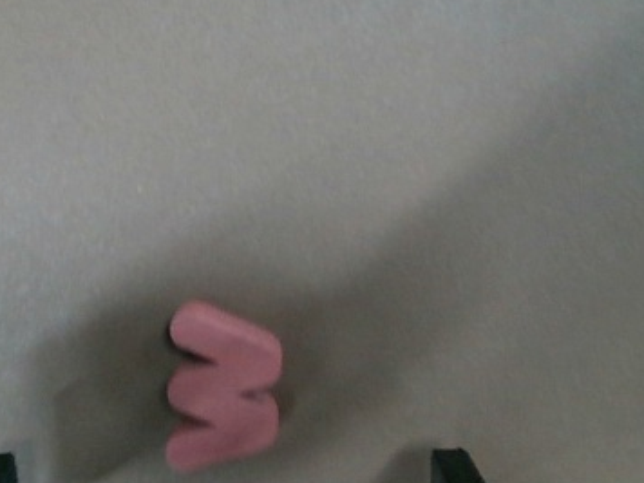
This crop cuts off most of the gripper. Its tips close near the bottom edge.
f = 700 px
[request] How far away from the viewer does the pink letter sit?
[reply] Relative to the camera, the pink letter sits at a depth of 14.9 centimetres.
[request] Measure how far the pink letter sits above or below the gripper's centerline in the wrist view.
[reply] The up/down move of the end effector in its own frame that lines it up with the pink letter is 2.3 centimetres up.
